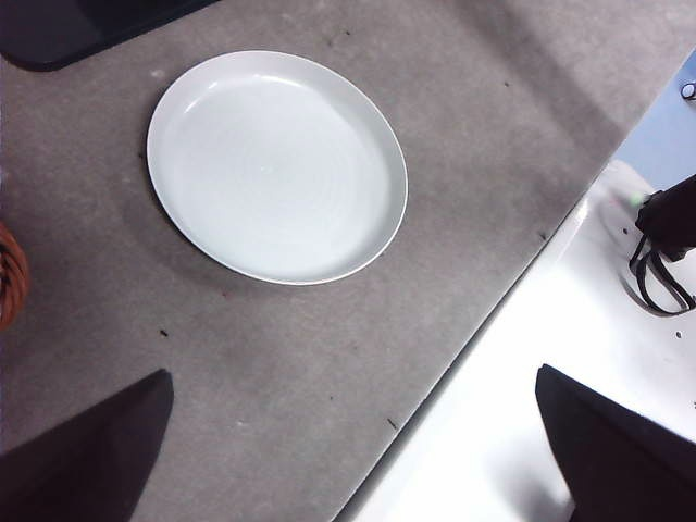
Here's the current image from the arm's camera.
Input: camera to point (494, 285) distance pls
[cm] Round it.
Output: 40 centimeters from the camera.
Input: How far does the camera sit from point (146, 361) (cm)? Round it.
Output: I'd estimate 29 centimeters.
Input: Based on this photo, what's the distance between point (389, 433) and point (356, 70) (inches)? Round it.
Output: About 12 inches, straight-line.
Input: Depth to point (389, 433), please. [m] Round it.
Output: I'd estimate 0.33 meters.
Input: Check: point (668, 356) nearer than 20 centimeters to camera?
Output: No.
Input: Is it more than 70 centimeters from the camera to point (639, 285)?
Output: No.
